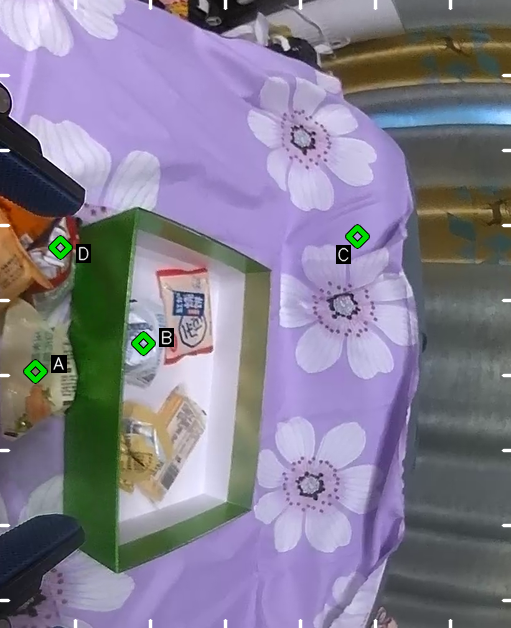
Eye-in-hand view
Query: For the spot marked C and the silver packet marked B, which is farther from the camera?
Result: Farther: the spot marked C
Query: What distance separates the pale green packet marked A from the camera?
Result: About 22.2 centimetres from the camera.
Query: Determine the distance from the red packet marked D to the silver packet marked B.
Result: It's about 10.0 centimetres.
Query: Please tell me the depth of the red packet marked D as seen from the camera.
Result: Roughly 24.7 centimetres.
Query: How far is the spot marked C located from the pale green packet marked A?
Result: Best guess: 52.4 centimetres.
